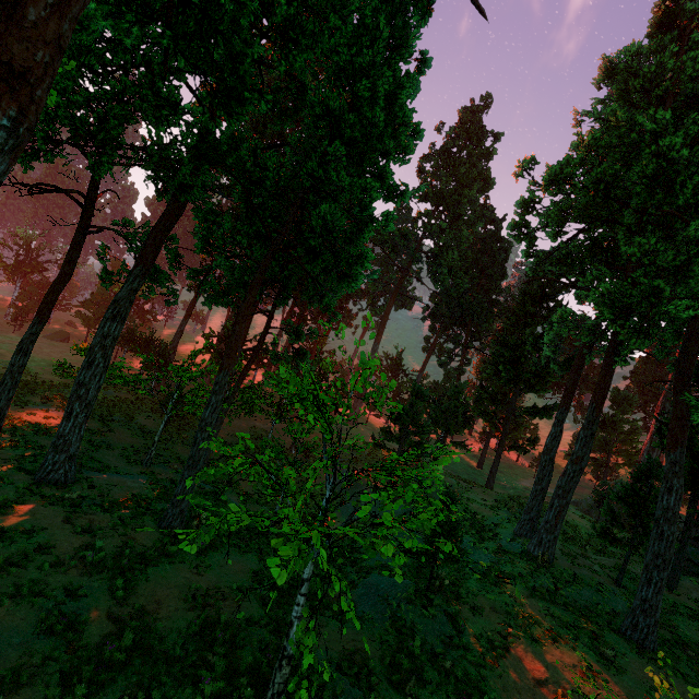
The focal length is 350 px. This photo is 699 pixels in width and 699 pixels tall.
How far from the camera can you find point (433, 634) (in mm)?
10680

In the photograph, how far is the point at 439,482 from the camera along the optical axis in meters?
8.59

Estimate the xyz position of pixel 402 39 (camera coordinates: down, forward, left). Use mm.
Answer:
(-13663, 15422, -2337)

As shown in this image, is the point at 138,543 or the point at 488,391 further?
the point at 488,391

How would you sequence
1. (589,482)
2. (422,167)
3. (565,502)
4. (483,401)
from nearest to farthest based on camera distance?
(565,502)
(483,401)
(422,167)
(589,482)

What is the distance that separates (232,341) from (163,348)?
907 inches

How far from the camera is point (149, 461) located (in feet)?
66.2

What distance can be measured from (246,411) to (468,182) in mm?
34435

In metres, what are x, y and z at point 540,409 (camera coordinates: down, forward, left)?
(5.53, 32.47, -17.71)

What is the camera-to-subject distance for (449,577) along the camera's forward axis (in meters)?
14.3

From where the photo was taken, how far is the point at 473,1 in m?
6.77

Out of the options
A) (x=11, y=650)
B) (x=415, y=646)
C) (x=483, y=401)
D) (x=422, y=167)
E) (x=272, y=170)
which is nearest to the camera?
(x=11, y=650)

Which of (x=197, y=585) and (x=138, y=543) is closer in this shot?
(x=197, y=585)

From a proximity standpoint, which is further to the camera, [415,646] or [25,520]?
[25,520]

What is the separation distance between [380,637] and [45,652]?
26.5 feet

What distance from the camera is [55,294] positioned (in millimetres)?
14750

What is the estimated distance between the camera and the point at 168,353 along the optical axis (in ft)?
111

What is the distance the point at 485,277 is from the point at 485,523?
3402cm

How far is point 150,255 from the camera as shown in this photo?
49.2 ft

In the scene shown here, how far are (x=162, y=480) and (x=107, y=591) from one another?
32.1 ft

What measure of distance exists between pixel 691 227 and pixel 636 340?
450 cm

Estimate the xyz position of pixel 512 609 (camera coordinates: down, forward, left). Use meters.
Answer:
(9.74, 13.07, -6.11)

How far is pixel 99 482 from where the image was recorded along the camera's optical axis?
1520cm
